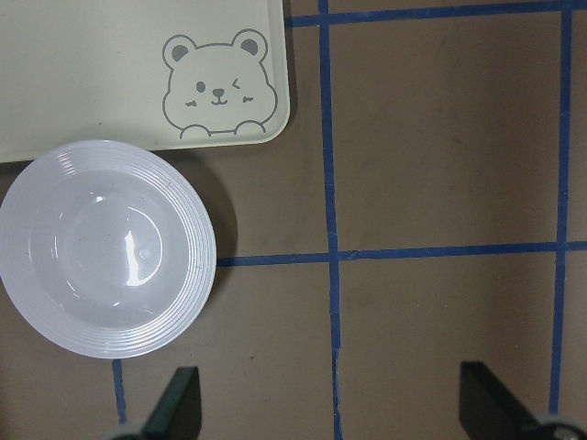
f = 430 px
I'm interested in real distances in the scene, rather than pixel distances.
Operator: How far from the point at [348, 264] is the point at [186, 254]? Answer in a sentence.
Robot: Going straight from the point at [186, 254] to the point at [348, 264] covers 6.6 inches.
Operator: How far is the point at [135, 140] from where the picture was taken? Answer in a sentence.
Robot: The image puts the point at [135, 140] at a depth of 17.2 inches.
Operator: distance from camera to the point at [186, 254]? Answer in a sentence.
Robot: The distance from the camera to the point at [186, 254] is 16.9 inches.
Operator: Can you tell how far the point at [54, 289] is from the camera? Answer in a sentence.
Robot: Along the camera's viewing axis, the point at [54, 289] is 17.5 inches out.
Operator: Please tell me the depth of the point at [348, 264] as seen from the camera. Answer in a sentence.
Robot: From the look of it, the point at [348, 264] is 17.8 inches from the camera.
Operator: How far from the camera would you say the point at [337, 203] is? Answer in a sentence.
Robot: The distance from the camera to the point at [337, 203] is 17.4 inches.
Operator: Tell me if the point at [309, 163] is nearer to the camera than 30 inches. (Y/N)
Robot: Y
